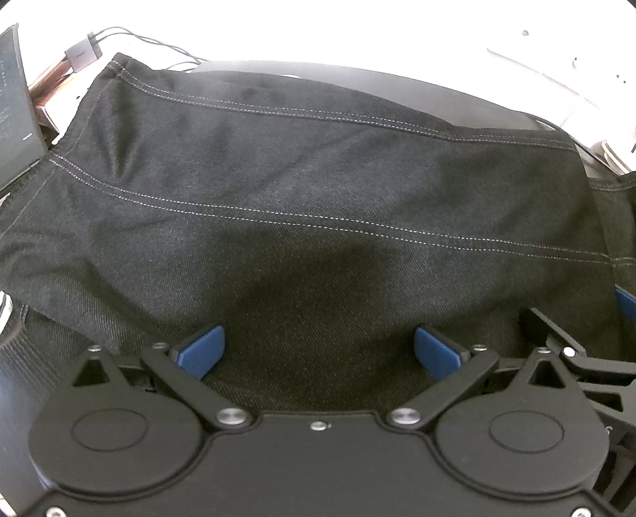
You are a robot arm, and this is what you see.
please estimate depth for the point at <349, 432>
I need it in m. 0.056 m.
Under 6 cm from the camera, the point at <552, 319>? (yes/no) No.
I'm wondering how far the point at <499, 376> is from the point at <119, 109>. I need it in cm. roughly 30.5 cm
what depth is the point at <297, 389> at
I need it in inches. About 5.4 in.
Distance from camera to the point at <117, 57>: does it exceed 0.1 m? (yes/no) Yes.
